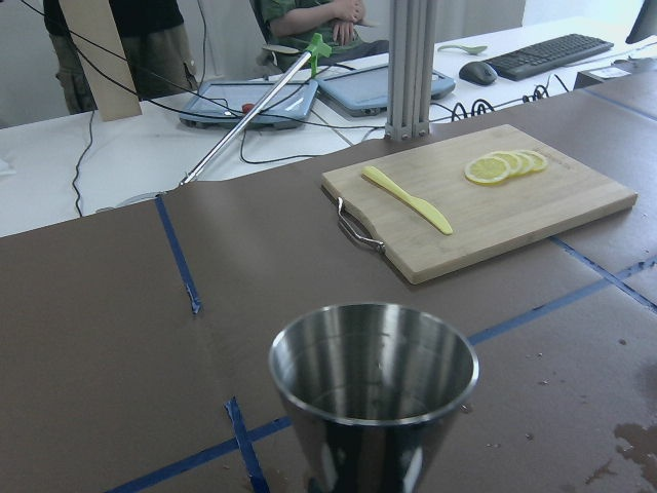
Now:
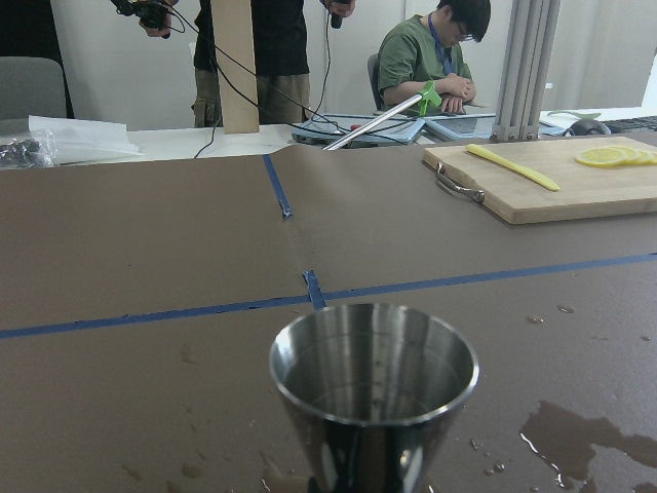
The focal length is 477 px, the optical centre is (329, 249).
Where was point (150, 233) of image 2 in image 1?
[55, 367]
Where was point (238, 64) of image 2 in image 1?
[100, 47]
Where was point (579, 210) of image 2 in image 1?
[471, 258]
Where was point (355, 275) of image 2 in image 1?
[276, 396]
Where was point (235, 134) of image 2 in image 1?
[115, 120]
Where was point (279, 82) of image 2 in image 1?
[152, 41]
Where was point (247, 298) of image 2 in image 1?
[176, 455]
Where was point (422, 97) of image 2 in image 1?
[311, 54]
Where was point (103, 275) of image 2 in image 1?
[19, 450]
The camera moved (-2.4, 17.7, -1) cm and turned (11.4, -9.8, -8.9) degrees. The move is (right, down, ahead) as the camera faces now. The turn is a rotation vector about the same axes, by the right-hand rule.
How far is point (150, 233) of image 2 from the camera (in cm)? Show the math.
Same point in image 1: (55, 367)
Lens distortion: small
With the camera's turn undone = (55, 367) rotated by (-11.4, 9.8, 8.9) degrees = (121, 421)
Shift in y = 421 - 233 = 188 px
Pixels from centre = 421 - 249 = 172 px
Depth = (focal length · move down - pixels from centre · move ahead) / shift = (477 · 17.7 - 172 · (-1)) / 188 = (8442.9 - (-172)) / 188 = 8614.9 / 188 = 45.8 cm
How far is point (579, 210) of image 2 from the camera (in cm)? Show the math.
Same point in image 1: (471, 258)
Lens distortion: small
With the camera's turn undone = (471, 258) rotated by (-11.4, 9.8, 8.9) degrees = (560, 390)
Shift in y = 390 - 210 = 180 px
Pixels from centre = 390 - 249 = 141 px
Depth = (focal length · move down - pixels from centre · move ahead) / shift = (477 · 17.7 - 141 · (-1)) / 180 = (8442.9 - (-141)) / 180 = 8583.9 / 180 = 47.7 cm
